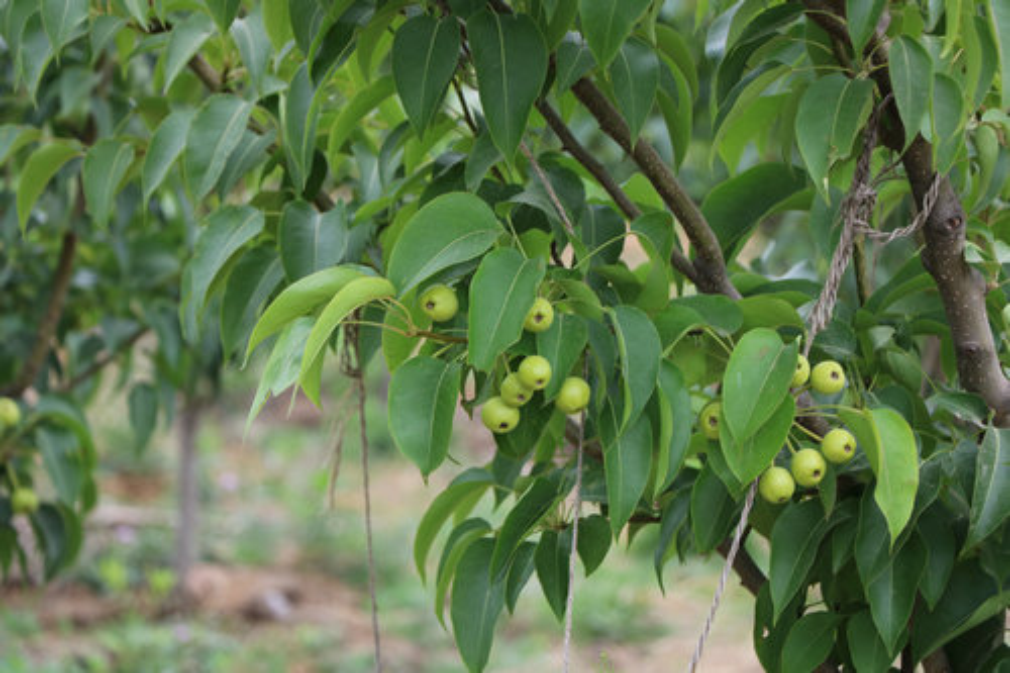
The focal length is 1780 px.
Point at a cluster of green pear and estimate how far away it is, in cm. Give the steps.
Location: (526, 370)
Endpoints: (429, 287), (576, 413)
Size in the image = √((576 − 429)² + (413 − 287)²) = 194 px
True size ≈ 10.3 cm
Distance = focal length × true size ÷ size in the image = 1780 × 10.3 ÷ 194 = 94.5 cm
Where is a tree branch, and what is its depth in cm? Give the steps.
Location: (665, 190)
Endpoints: (584, 77), (738, 296)
Size in the image = √((738 − 584)² + (296 − 77)²) = 268 px
True size ≈ 15.9 cm
Distance = focal length × true size ÷ size in the image = 1780 × 15.9 ÷ 268 = 105.6 cm
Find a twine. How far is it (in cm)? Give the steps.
Location: (825, 310)
Endpoints: (687, 669), (889, 95)
Size in the image = √((889 − 687)² + (669 − 95)²) = 609 px
True size ≈ 35.0 cm
Distance = focal length × true size ÷ size in the image = 1780 × 35.0 ÷ 609 = 102.3 cm
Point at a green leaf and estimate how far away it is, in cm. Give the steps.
Location: (508, 73)
Endpoints: (503, 15), (510, 160)
Size in the image = √((510 − 503)² + (160 − 15)²) = 145 px
True size ≈ 7.9 cm
Distance = focal length × true size ÷ size in the image = 1780 × 7.9 ÷ 145 = 97.0 cm
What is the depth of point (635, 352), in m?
0.92
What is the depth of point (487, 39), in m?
0.97
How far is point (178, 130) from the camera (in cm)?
118.3
